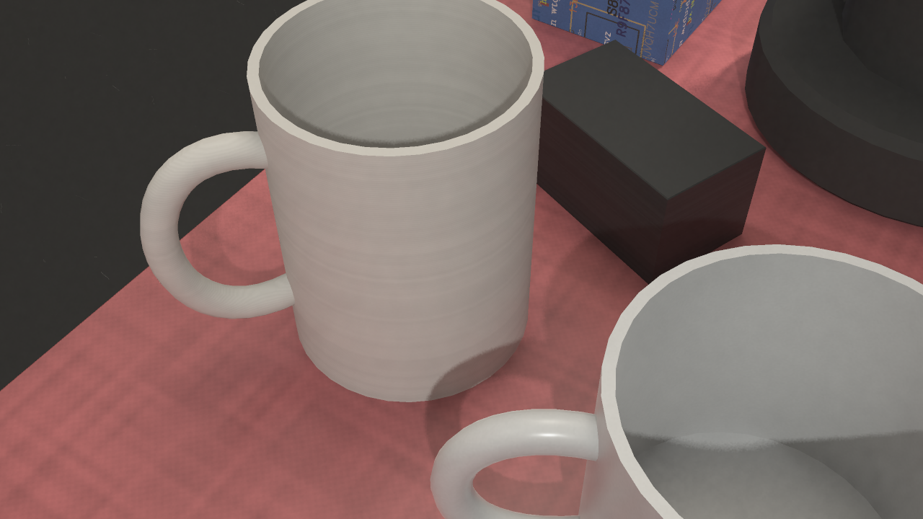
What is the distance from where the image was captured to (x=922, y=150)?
0.331 m

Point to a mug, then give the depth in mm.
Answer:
[381, 222], 248 mm

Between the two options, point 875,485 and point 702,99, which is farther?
point 702,99

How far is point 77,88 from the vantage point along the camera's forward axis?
1.922 m

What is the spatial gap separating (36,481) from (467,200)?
0.151 metres

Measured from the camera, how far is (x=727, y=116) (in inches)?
15.64

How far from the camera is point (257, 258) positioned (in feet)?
1.133

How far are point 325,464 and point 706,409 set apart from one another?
11.0 cm

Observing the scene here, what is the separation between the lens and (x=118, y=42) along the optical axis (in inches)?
79.75

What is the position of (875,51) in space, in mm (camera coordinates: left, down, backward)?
(-147, -74, -353)

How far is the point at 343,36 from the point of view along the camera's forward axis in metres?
0.289

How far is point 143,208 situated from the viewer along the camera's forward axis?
261mm

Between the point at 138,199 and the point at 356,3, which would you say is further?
the point at 138,199

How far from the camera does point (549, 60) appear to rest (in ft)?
1.390

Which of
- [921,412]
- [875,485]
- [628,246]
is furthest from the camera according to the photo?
[628,246]

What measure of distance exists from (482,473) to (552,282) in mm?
78

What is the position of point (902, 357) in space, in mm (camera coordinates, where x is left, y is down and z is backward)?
(-106, 24, -241)

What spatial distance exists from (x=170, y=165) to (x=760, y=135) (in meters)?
0.235
